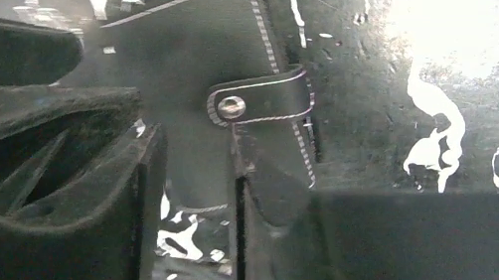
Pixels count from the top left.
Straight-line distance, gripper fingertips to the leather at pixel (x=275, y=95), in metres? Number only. 0.048
